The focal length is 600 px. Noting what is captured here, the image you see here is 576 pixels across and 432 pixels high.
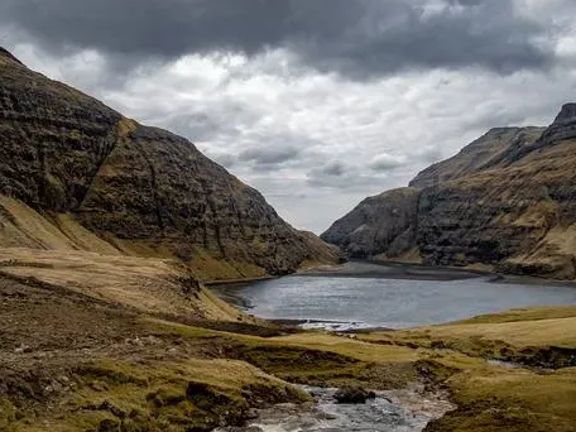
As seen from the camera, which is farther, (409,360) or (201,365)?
(409,360)

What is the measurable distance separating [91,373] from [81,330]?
54.9 feet

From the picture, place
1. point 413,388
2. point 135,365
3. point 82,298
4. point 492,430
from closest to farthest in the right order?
point 492,430 → point 135,365 → point 413,388 → point 82,298

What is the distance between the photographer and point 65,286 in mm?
80277

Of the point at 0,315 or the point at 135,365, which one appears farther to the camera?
the point at 0,315

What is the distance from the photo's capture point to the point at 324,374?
189ft

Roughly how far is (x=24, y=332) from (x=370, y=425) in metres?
28.7

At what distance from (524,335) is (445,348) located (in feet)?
43.6

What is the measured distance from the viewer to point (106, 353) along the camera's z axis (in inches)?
1864

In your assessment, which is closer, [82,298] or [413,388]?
[413,388]

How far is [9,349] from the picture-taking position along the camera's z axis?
4399cm

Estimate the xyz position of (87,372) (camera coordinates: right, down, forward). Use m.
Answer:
(-12.83, 9.99, 39.74)

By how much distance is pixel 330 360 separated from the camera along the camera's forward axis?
200 ft

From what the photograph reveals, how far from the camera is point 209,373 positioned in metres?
47.3

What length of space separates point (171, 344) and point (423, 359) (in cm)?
2507

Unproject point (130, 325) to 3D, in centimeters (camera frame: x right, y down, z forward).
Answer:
(-1593, 1106, 6243)

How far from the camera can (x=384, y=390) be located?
52.6 metres

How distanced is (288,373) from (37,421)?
97.0 ft

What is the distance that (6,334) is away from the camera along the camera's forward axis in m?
48.7

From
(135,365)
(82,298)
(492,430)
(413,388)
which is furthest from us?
(82,298)

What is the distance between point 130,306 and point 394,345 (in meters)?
33.0

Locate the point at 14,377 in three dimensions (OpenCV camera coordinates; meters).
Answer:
(-14.97, 8.80, 34.08)

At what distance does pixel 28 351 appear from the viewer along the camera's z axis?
4392cm
